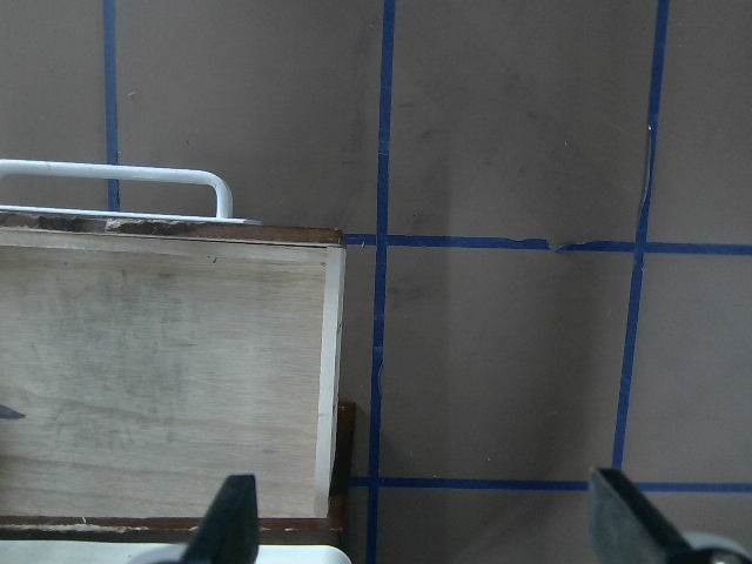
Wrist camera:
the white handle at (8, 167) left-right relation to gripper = Left.
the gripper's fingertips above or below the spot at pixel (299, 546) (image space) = Above.
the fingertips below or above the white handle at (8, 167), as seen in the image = Below.
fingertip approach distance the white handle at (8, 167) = 19.9 centimetres.
